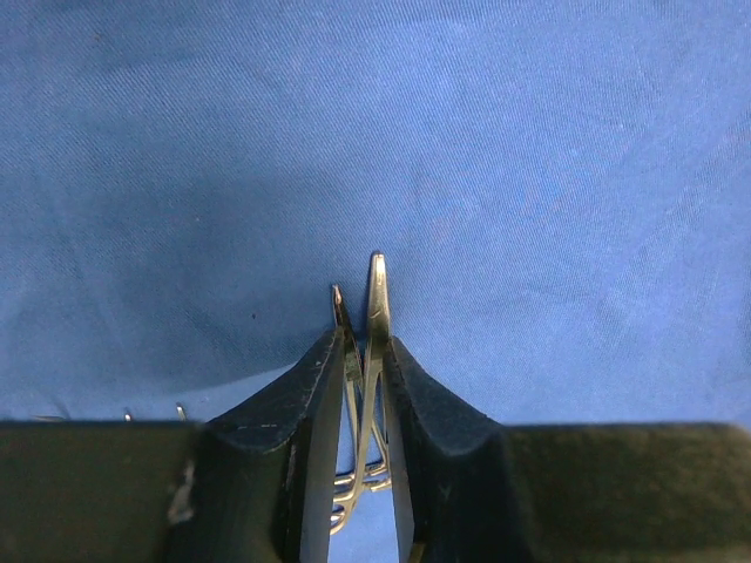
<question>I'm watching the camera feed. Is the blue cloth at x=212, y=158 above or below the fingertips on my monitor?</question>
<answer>Above</answer>
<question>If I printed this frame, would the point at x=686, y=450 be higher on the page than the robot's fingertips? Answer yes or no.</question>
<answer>No</answer>
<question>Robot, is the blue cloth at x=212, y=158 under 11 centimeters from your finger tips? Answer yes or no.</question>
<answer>Yes</answer>
